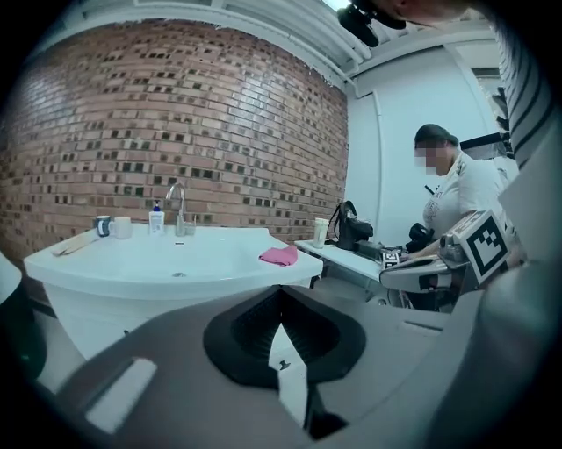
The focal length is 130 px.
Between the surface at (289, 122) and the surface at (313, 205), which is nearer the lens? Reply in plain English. The surface at (289, 122) is in front.
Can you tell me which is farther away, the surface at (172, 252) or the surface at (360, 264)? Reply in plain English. the surface at (360, 264)
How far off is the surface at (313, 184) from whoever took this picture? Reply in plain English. Estimated at 109.6 cm.
